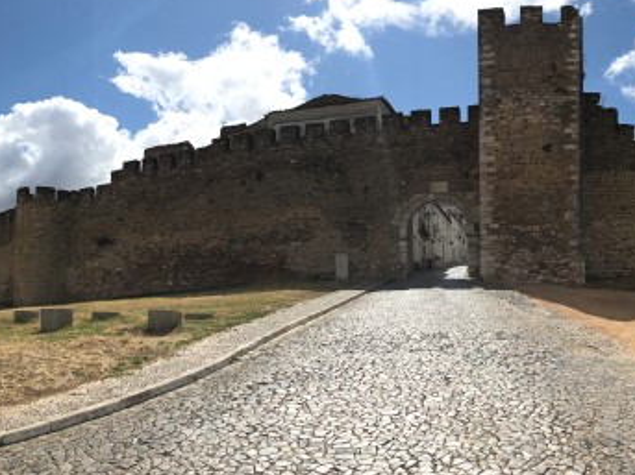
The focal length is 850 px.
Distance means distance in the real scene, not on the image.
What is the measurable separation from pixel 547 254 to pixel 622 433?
1894 cm

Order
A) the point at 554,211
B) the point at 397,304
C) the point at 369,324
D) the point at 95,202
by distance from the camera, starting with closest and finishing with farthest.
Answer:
the point at 369,324 → the point at 397,304 → the point at 554,211 → the point at 95,202

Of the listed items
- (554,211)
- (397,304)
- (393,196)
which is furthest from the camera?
(393,196)

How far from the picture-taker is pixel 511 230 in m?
25.7

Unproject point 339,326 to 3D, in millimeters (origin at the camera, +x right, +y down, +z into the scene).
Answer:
(442, 1536, 15180)

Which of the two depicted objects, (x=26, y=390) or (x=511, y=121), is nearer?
(x=26, y=390)

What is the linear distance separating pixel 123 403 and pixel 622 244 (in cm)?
2122

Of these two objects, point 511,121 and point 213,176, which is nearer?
point 511,121

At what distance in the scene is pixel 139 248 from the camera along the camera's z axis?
37.0m

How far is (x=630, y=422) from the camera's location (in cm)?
713

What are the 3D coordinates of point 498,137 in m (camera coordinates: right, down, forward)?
(5.61, -3.13, 26.10)

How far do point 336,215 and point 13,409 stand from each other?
2264 cm

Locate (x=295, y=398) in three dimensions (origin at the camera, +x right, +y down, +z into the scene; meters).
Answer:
(-0.17, 1.62, 8.94)

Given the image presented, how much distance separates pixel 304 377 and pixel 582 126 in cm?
1955

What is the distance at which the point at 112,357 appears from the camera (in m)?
12.1

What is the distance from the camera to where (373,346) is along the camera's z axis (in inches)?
483

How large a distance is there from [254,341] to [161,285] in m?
23.5

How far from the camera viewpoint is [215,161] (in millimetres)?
35072

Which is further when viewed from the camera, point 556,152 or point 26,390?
point 556,152

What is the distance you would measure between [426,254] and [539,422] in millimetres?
32368

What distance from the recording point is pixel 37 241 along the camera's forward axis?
129 feet

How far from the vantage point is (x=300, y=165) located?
32744 mm

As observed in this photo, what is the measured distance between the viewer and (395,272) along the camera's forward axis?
30.3 m
